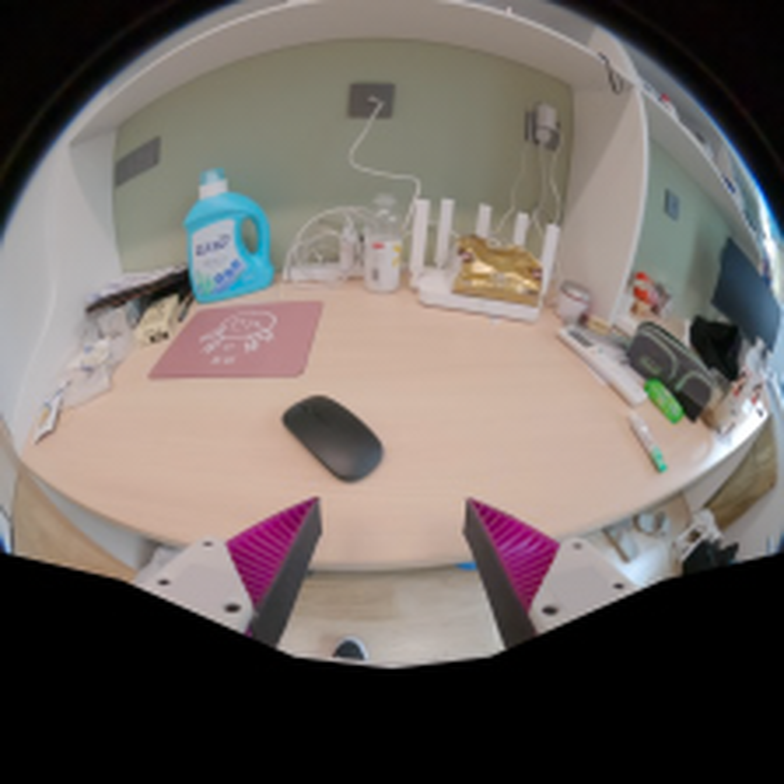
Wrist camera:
the mouse seen at (337, 435) grasp width: 0.05 meters.
the dark bag seen at (645, 344) distance from viewpoint: 0.38 meters.
depth reading for the mouse seen at (337, 435): 0.28 meters.
